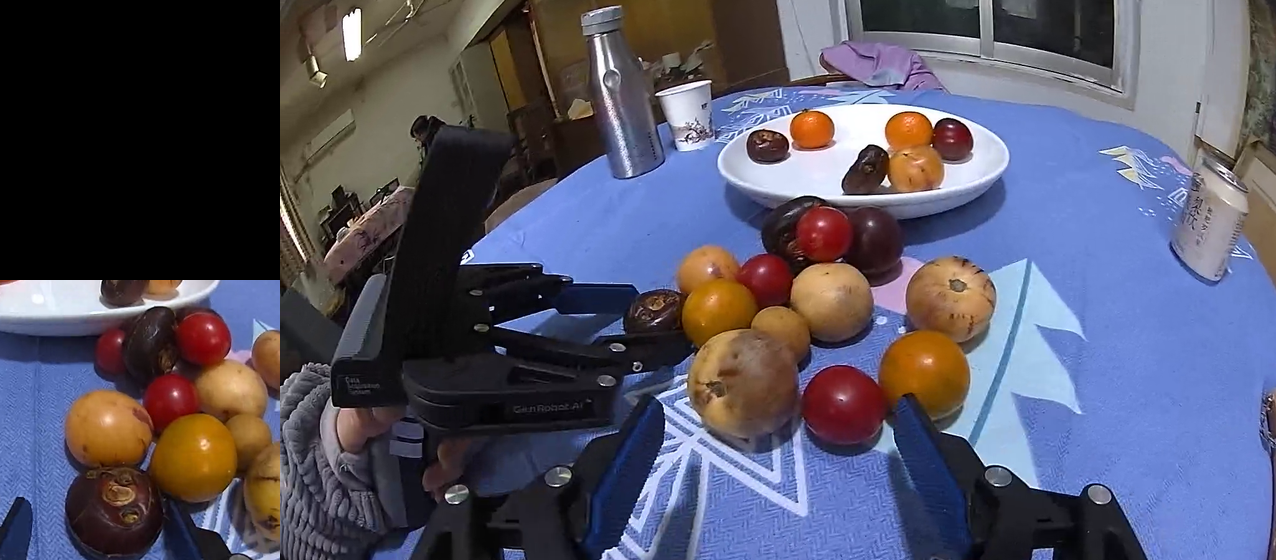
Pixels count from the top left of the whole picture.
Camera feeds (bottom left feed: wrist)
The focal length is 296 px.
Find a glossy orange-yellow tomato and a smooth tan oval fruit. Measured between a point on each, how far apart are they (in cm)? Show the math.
Glossy orange-yellow tomato: pixel (194, 457), depth ≈ 10.9 cm
Smooth tan oval fruit: pixel (108, 429), depth ≈ 12.4 cm
Gap across the image ≈ 3.4 cm
Depth gap = 12.4 - 10.9 = 1.5 cm
Straight-line distance = sqrt(gap across the image^2 + depth gap^2) = sqrt(3.4^2 + 1.5^2) = 3.7 cm
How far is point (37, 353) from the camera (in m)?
0.196
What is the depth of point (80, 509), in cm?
10.7
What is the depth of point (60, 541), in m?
0.117
